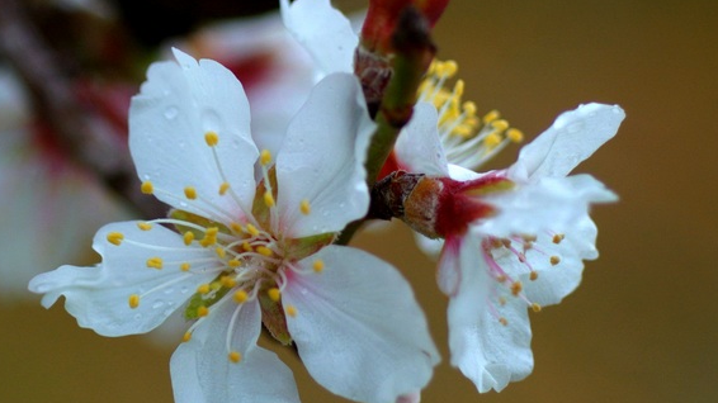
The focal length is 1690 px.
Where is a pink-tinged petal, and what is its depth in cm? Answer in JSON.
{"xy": [8, 207], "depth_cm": 20.2}
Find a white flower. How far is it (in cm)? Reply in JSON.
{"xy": [251, 264], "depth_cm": 15.2}
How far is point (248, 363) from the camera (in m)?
0.146
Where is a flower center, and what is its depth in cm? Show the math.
Position in the image: (464, 119)
Opposite edges: (428, 70), (492, 156)
Size in pixels = √((492 - 428)² + (156 - 70)²) = 107 px
Real size ≈ 1.0 cm
Depth = focal length × real size / size in pixels = 1690 × 1.0 / 107 = 15.8 cm
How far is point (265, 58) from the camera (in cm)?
20.9
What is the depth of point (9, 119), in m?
0.206
